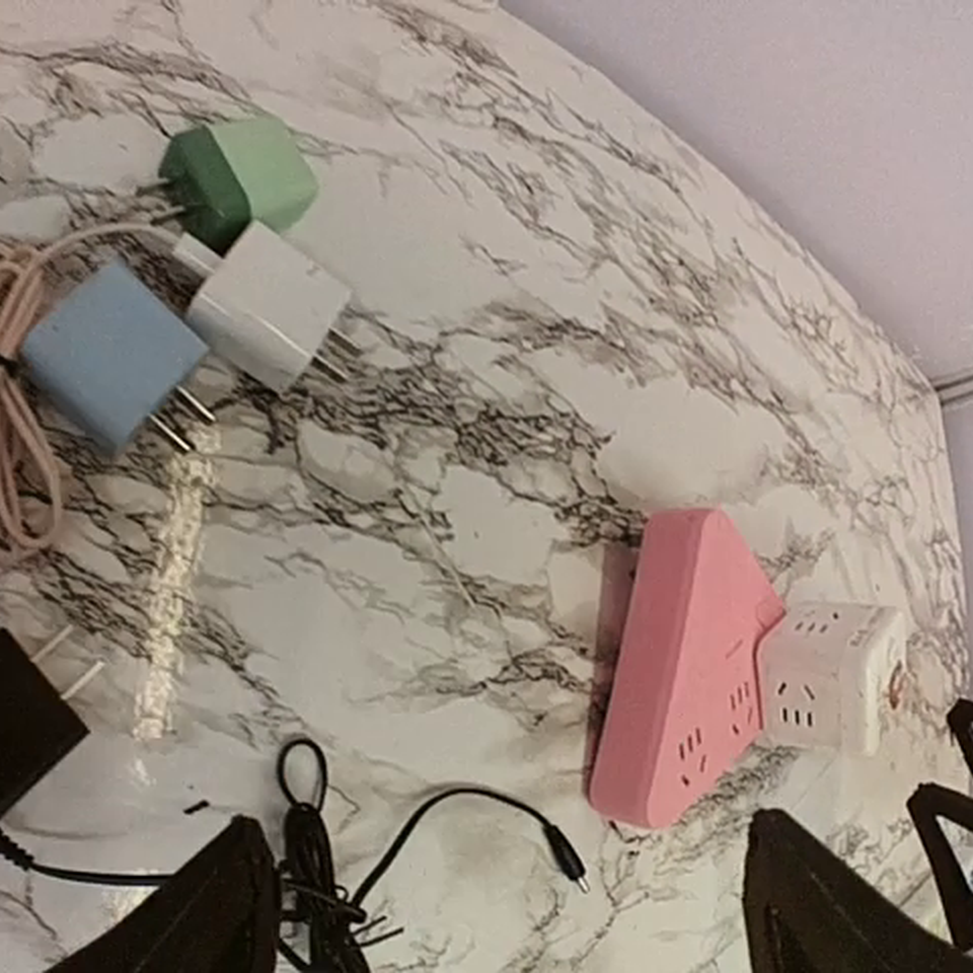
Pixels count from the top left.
Q: Of the pink block located at (682, 720) or the green charger located at (236, 173), which would a right-moving sweep hit last?
A: the pink block
Q: If someone pokes the left side of the pink block located at (682, 720) from the camera's perspective, does it slide closer or farther with respect to the blue charger located at (110, 353)?
A: farther
Q: To hold on to the green charger located at (236, 173) with a single half-width crop, which side should I cut away, right or left?
A: right
Q: Compared with the pink block located at (682, 720), does the blue charger located at (110, 353) have more room between it and the photo's bottom edge?
A: yes
Q: Which is nearer to bumping into the bottom border of the picture: the green charger located at (236, 173) or the pink block located at (682, 720)?
A: the pink block
Q: If paint floods the photo upward from the bottom, does the blue charger located at (110, 353) stay clear of it longer than the green charger located at (236, 173)?
A: no
